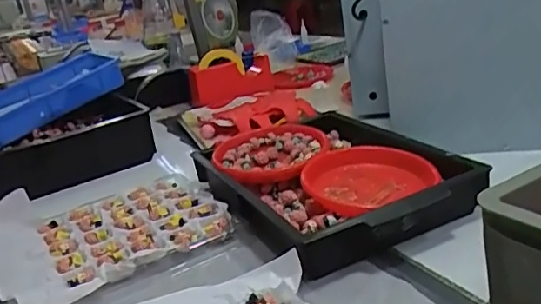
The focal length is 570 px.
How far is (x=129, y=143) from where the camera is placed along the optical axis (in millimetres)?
1117

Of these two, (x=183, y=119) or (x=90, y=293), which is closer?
(x=90, y=293)

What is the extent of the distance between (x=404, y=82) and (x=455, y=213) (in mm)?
323

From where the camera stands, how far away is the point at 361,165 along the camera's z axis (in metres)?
0.84

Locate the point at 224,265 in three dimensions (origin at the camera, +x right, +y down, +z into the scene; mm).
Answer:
(-58, 145, 725)

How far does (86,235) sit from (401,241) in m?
0.43

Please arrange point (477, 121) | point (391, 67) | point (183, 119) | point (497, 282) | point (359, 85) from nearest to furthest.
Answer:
1. point (497, 282)
2. point (391, 67)
3. point (477, 121)
4. point (359, 85)
5. point (183, 119)

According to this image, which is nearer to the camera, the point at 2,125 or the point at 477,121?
the point at 477,121

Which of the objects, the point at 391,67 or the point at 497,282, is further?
the point at 391,67

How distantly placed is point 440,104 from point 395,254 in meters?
0.43

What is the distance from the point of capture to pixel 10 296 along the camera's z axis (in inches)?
25.76

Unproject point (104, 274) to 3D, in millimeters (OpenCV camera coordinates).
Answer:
(-201, 148, 687)

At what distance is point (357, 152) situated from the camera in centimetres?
84.6

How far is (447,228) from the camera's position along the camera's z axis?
27.69 inches

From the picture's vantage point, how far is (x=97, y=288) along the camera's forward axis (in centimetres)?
66.8

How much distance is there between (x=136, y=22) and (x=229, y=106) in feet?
2.26

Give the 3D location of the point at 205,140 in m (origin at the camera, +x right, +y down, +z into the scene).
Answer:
(-0.138, -0.025, 1.200)

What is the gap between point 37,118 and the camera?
4.088 feet

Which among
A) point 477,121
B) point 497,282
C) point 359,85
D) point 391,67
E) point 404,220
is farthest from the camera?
point 359,85

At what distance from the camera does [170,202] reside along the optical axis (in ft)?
2.78

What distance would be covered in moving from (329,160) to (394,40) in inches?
9.13

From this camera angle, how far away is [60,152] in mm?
1020

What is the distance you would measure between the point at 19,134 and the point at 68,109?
0.399 ft
